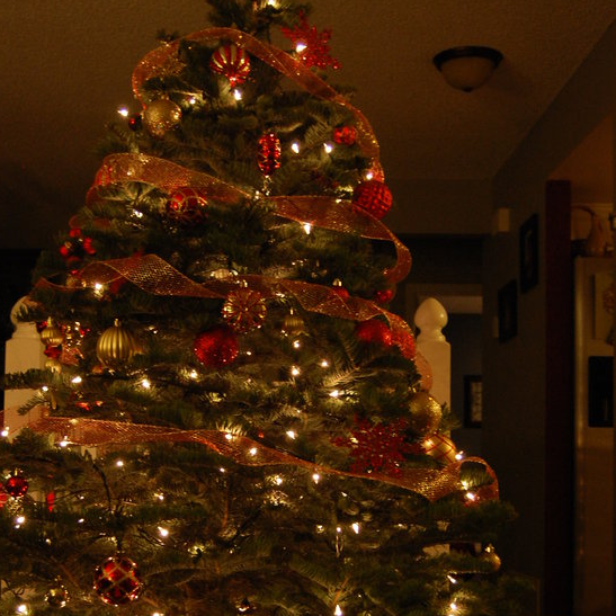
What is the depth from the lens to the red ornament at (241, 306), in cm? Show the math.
Opposite edges: (244, 286), (244, 332)
True span across the line of sight ≈ 8.3 cm
Span in pixels = 332 − 286 = 46 px
Focal length ≈ 1150 px
Distance from the camera = focal length × true span / span in pixels = 1150 × 8.3 / 46 = 207.5 cm
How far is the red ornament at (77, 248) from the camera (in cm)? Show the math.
Opposite edges: (68, 233), (94, 254)
True span across the line of sight ≈ 6.5 cm
Span in pixels = √((94 − 68)² + (254 − 233)²) = 33 px
Distance from the camera = focal length × true span / span in pixels = 1150 × 6.5 / 33 = 226.5 cm
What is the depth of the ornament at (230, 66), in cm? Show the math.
Opposite edges: (215, 49), (246, 79)
True span across the line of sight ≈ 8.2 cm
Span in pixels = √((246 − 215)² + (79 − 49)²) = 43 px
Distance from the camera = focal length × true span / span in pixels = 1150 × 8.2 / 43 = 219.3 cm
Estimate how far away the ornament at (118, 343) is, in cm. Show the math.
Opposite edges: (99, 361), (131, 334)
True span across the line of sight ≈ 7.8 cm
Span in pixels = √((131 − 99)² + (361 − 334)²) = 42 px
Distance from the camera = focal length × true span / span in pixels = 1150 × 7.8 / 42 = 213.6 cm
